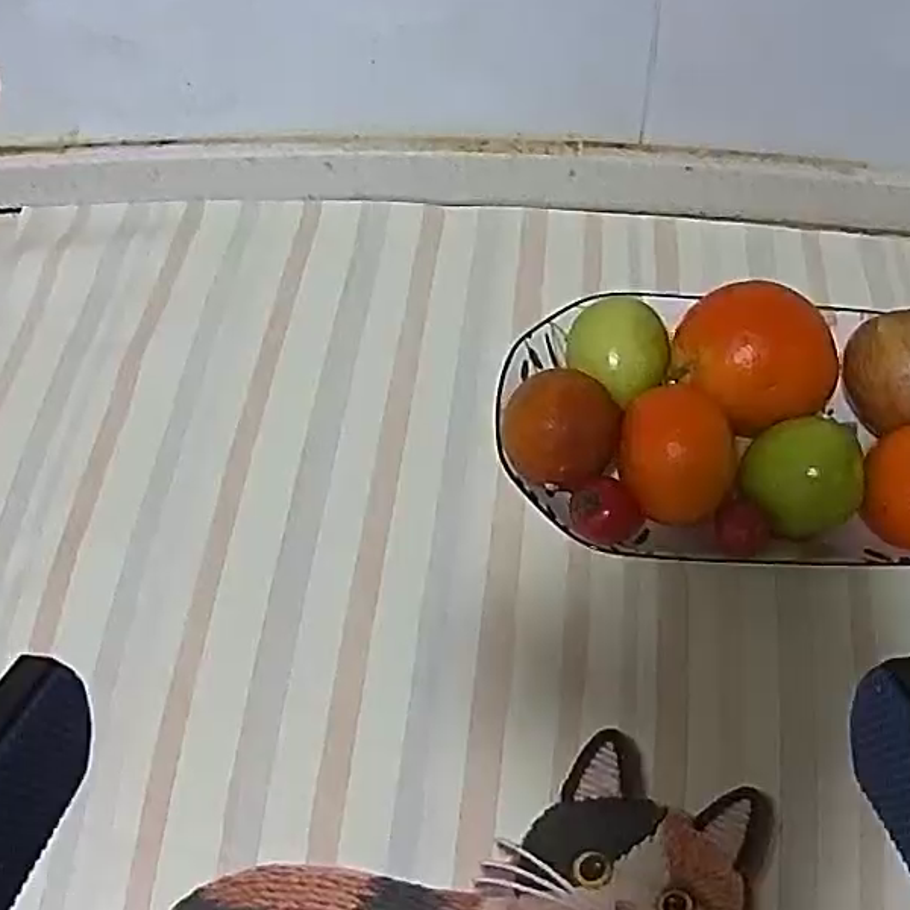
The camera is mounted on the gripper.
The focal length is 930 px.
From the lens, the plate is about 39 centimetres away.
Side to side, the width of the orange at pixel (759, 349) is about 7 centimetres.
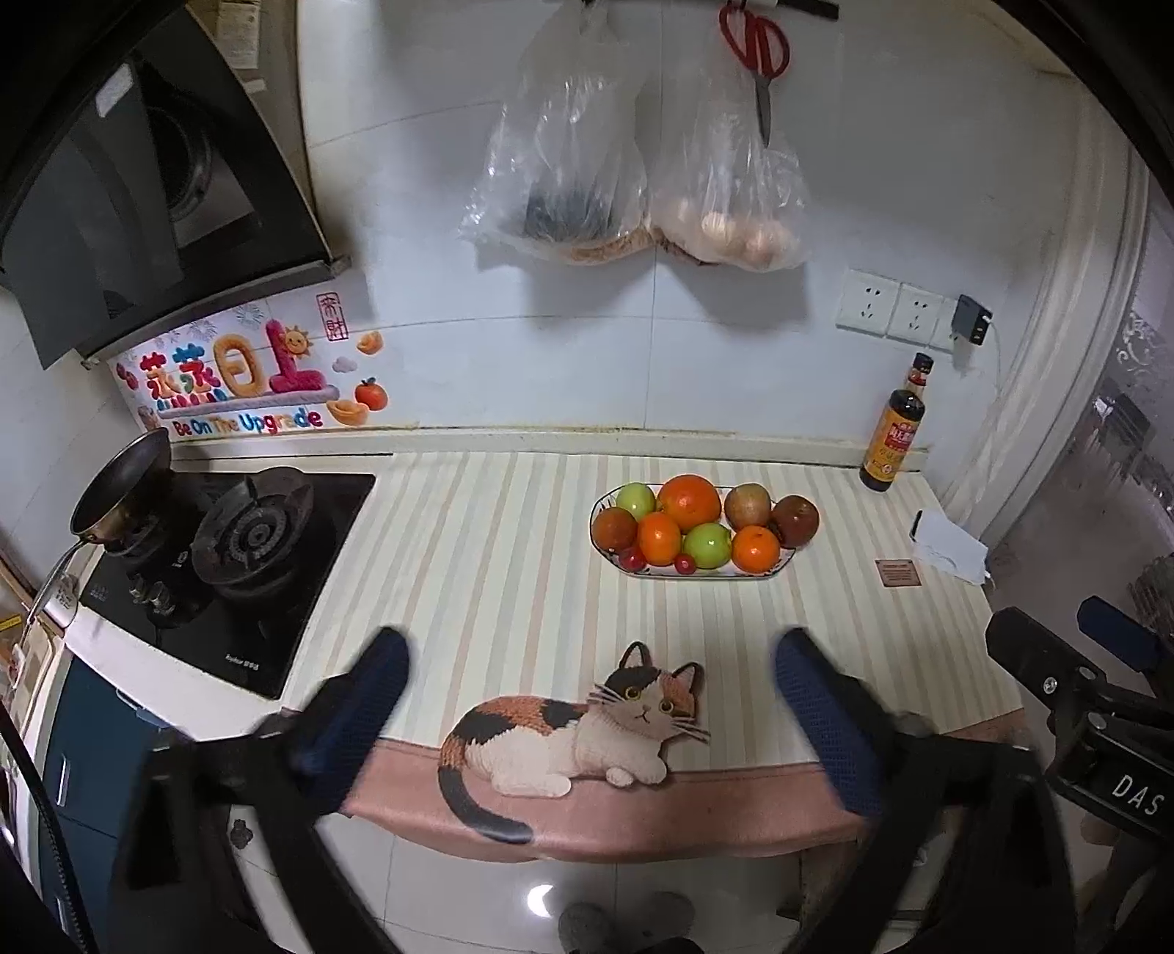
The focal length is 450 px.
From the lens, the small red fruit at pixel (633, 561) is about 50 centimetres away.
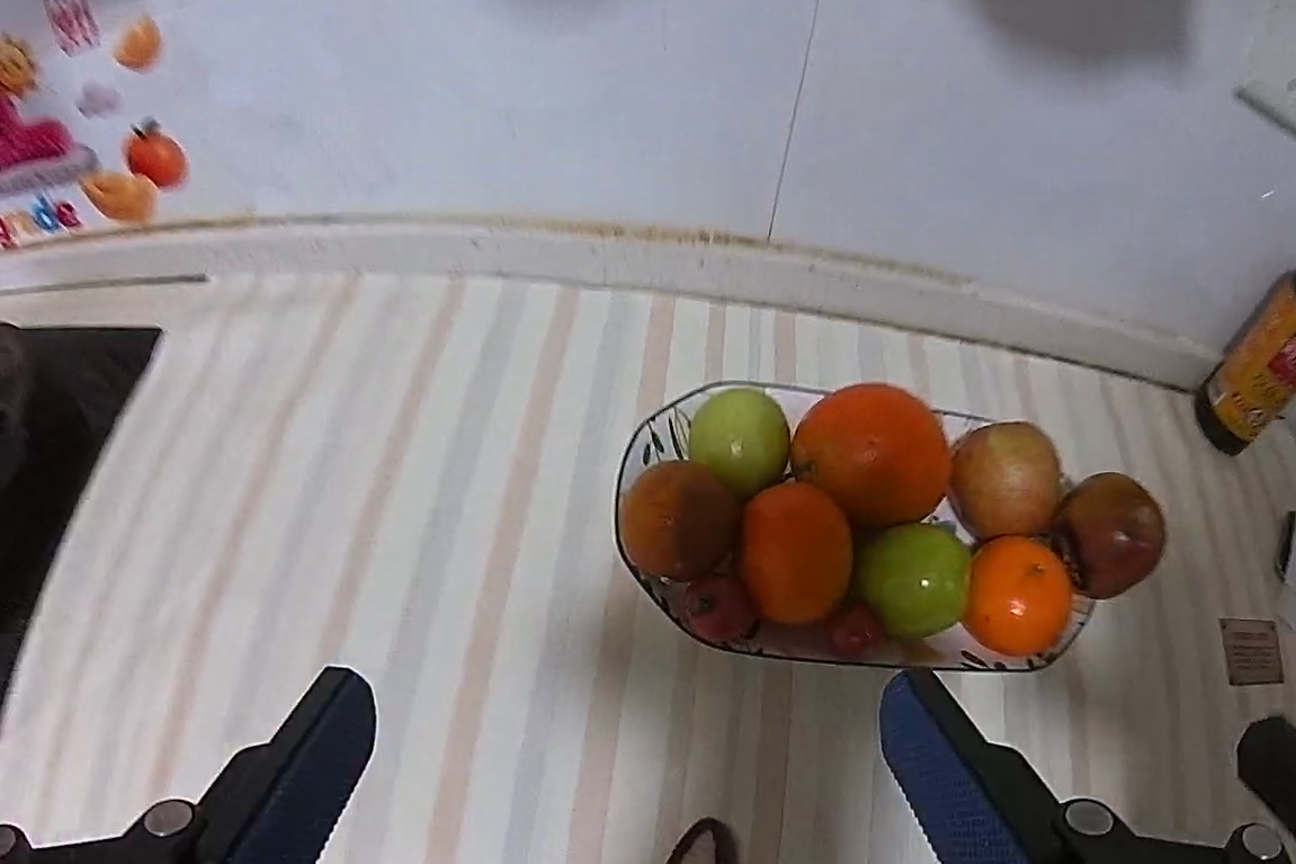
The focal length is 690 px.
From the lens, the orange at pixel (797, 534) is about 28 centimetres away.
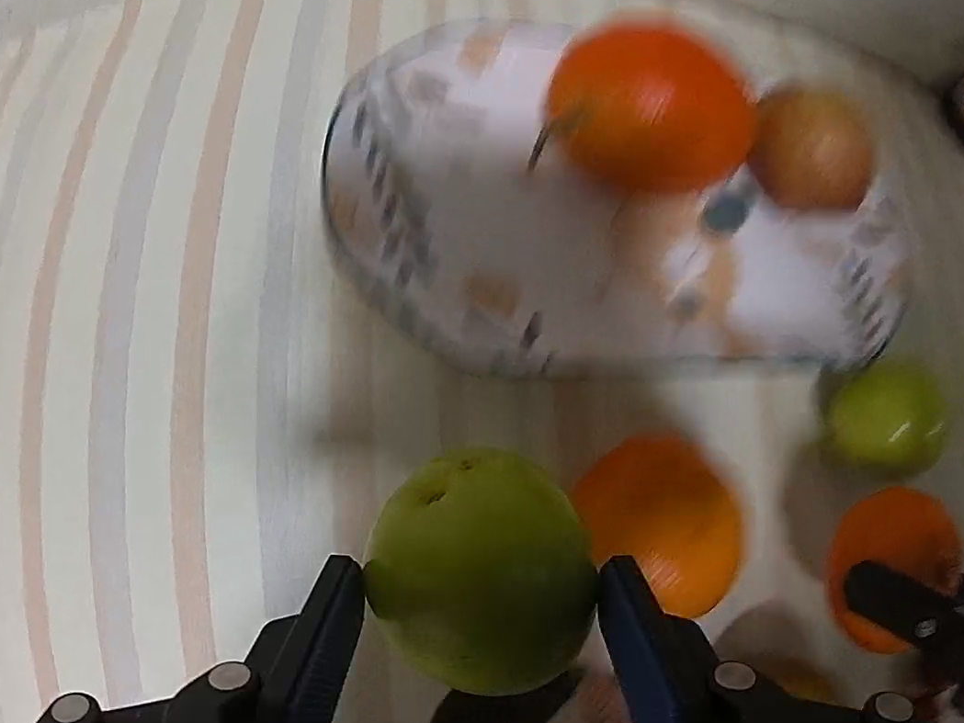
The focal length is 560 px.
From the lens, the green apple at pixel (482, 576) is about 10 centimetres away.
